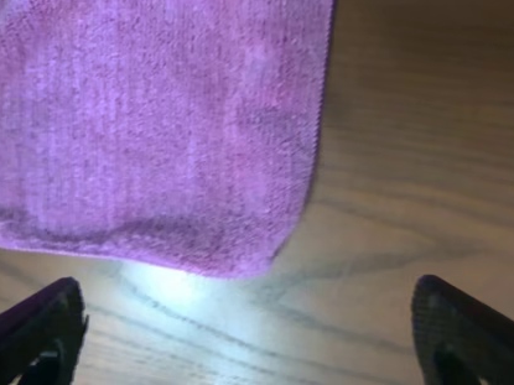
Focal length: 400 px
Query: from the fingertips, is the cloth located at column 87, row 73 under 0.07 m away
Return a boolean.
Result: false
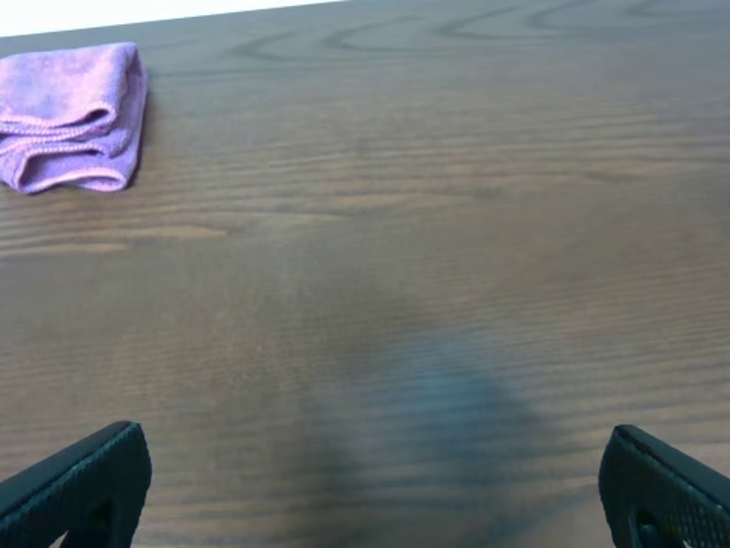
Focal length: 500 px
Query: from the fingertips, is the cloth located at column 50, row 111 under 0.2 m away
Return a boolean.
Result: false
